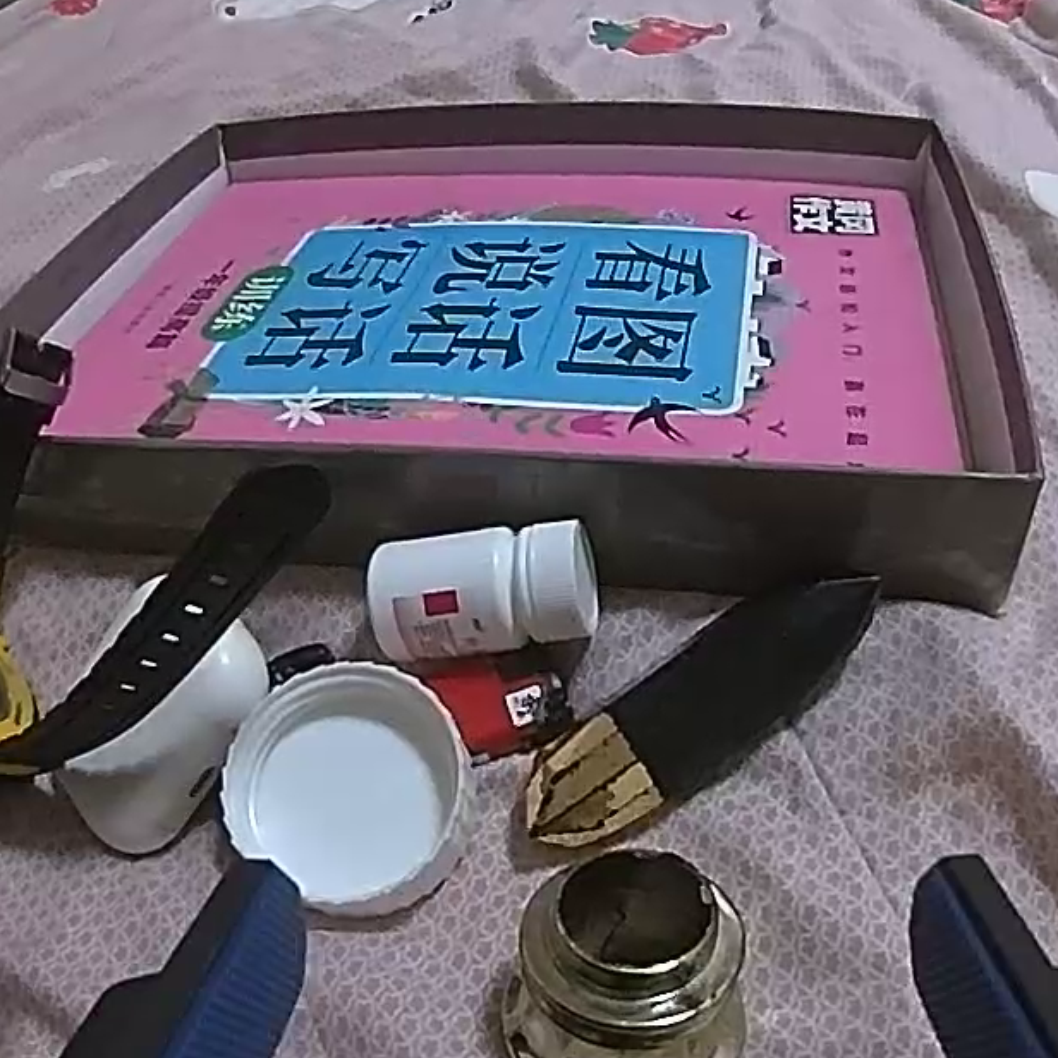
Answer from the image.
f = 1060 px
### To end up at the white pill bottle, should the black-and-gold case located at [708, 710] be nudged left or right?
left

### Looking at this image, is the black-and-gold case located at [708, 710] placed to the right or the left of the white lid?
right

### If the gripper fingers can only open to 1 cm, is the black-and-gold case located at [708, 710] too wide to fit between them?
yes

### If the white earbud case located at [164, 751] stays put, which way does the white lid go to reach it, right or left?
left

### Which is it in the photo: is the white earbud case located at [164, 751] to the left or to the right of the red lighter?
left

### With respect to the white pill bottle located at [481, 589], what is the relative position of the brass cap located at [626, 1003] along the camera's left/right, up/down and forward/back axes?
2.9 cm to the right; 6.5 cm down; 6.2 cm back

